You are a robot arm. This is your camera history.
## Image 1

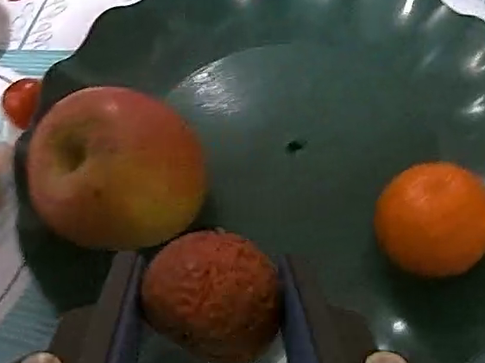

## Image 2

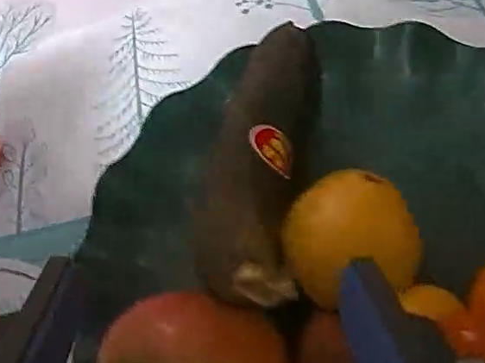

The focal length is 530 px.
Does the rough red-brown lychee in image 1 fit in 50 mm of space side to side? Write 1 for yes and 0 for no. 1
